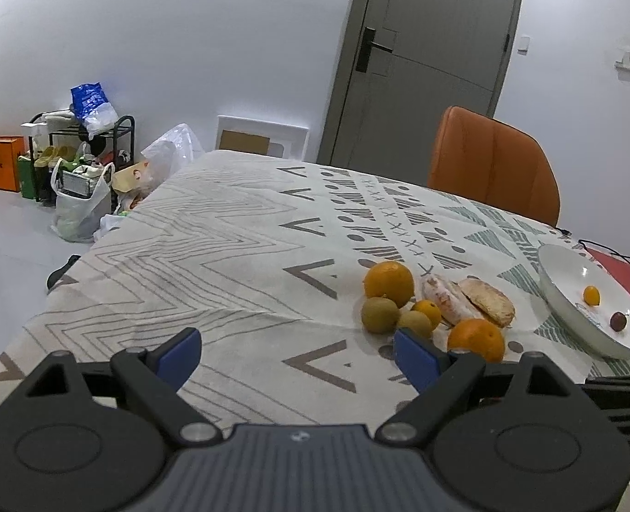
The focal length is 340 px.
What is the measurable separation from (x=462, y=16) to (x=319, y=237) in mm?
1753

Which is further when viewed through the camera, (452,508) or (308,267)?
(308,267)

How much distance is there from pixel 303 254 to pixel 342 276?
0.132 ft

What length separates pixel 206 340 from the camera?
0.20 metres

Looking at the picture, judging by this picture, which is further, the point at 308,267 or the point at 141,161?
the point at 141,161

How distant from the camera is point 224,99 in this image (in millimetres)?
1551

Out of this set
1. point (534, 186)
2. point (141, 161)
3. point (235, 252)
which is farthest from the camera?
point (141, 161)

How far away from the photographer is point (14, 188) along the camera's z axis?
5.032 feet

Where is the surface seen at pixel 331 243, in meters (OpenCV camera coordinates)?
(0.015, -0.012, 0.324)

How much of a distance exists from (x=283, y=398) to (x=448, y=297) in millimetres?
159

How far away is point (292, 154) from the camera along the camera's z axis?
1700 millimetres

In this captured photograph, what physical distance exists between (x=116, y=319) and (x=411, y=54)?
1.75 m

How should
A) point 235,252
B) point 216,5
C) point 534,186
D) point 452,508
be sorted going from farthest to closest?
point 216,5
point 534,186
point 235,252
point 452,508

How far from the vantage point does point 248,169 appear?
45.6 centimetres

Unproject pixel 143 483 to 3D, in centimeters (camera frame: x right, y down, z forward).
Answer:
(-2.8, 3.8, 4.2)

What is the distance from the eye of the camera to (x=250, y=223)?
0.33 metres

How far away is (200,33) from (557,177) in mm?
1765

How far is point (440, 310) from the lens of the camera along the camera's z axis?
0.27 metres

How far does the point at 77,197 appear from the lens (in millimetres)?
1310

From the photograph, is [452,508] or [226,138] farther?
[226,138]

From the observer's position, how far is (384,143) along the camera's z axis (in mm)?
1702

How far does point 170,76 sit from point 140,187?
1.960 feet

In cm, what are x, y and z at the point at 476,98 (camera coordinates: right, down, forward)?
(88.6, -84.5, 156.6)
